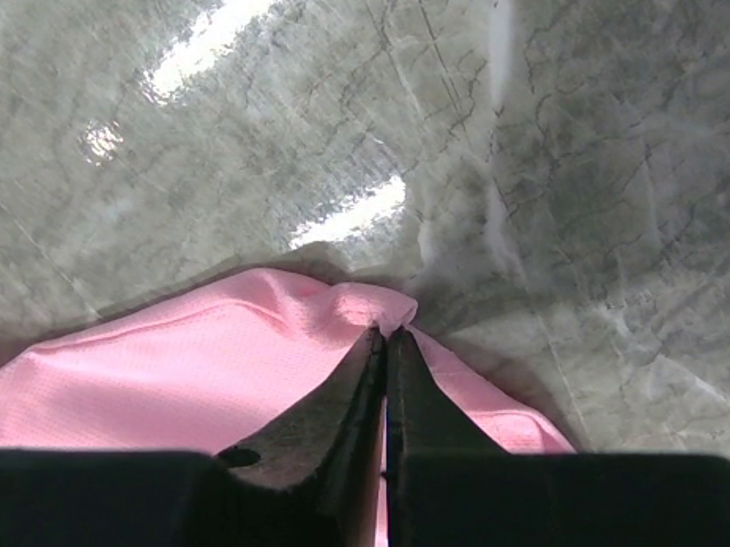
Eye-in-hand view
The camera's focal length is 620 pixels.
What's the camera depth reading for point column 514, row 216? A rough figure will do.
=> approximately 12 centimetres
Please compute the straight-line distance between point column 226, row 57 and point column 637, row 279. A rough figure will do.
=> approximately 9 centimetres
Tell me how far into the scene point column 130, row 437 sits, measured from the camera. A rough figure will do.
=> approximately 20 centimetres
